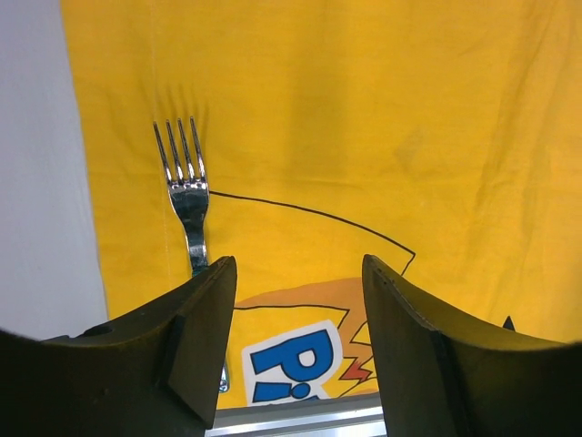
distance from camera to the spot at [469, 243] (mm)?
276 millimeters or so.
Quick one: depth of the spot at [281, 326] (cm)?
That's 27.5 centimeters.
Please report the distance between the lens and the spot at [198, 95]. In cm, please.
Somewhere near 20.4 centimeters.
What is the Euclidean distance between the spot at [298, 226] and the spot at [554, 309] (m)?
Estimated: 0.259 meters.
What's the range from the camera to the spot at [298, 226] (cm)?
I'd say 24.6 centimeters.
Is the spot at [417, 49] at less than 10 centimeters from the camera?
No.
